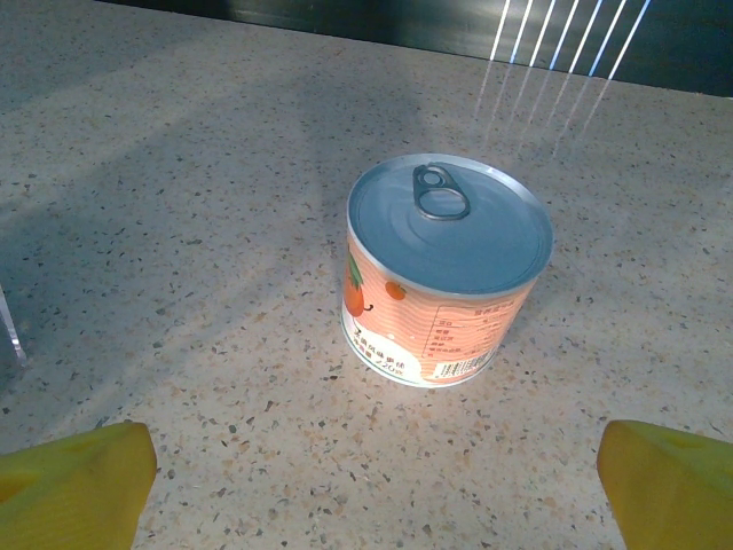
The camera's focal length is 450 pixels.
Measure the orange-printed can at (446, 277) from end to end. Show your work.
Actual size ≈ 9.4 cm
Edge pixels: (441, 385), (453, 156)
Size in the image = √((453 - 441)² + (385 - 156)²) = 229 px
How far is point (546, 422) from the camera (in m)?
0.18
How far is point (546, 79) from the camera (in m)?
0.40
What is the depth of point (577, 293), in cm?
22.9
